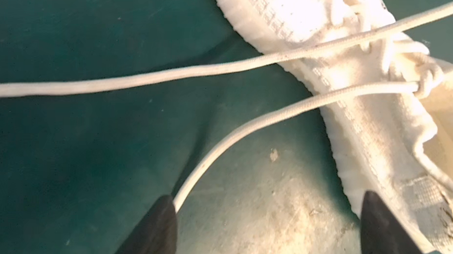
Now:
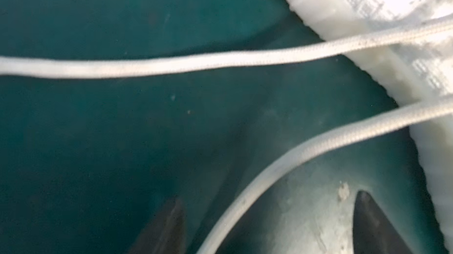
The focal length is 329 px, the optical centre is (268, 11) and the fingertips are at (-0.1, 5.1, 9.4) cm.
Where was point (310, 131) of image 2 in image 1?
[249, 116]
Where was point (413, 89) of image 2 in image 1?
[314, 86]
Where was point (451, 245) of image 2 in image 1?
[344, 183]
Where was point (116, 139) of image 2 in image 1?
[112, 132]
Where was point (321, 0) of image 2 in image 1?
[254, 26]
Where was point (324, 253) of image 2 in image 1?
[260, 197]
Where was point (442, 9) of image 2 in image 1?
[330, 33]
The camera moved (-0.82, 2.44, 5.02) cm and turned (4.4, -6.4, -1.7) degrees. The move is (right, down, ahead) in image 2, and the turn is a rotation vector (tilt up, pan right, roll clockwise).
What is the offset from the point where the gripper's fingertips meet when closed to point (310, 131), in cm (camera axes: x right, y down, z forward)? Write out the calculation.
Match in image 1: (249, 116)
Lens distortion: small
Without the rotation = (249, 116) rotated by (-4.4, 6.4, 1.7) degrees = (282, 144)
Disparity in x = 282 − 310 = -28 px
Pixels from centre = 282 − 268 = 14 px
Depth = (focal length × move right − pixels from centre × move ahead) ÷ disparity = (329 × (-0.82) − 14 × 5.02) ÷ (-28) = (-269.78 − 70.28) ÷ (-28) = -340.06 ÷ (-28) = 12.1 cm
Right of the camera ≈ 1.6 cm
Down from the camera ≈ 4.1 cm
From the fingertips = (right, down, depth) − fingertips = (1.6, 4.1, 12.1) − (-0.1, 5.1, 9.4) = (1.7, -1.0, 2.7) cm
Would the fingertips close on that exact spot? no
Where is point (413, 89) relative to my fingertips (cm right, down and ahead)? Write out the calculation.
Match in image 1: (314, 86)
Lens distortion: small
Without the rotation = (314, 86) rotated by (-4.4, 6.4, 1.7) degrees = (351, 117)
Disparity in x = 351 − 413 = -62 px
Pixels from centre = 351 − 268 = 83 px
Depth = (focal length × move right − pixels from centre × move ahead) ÷ disparity = (329 × (-0.82) − 83 × 5.02) ÷ (-62) = (-269.78 − 416.66) ÷ (-62) = -686.44 ÷ (-62) = 11.1 cm
Right of the camera = (x − centre x) × depth ÷ focal length = (413 − 268) × 11.1 ÷ 329 = 4.9 cm
Down from the camera = (y − centre y) × depth ÷ focal length = (89 − 11) × 11.1 ÷ 329 = 2.6 cm
From the fingertips = (right, down, depth) − fingertips = (4.9, 2.6, 11.1) − (-0.1, 5.1, 9.4) = (5.0, -2.5, 1.7) cm
Would the fingertips close on that exact spot? no
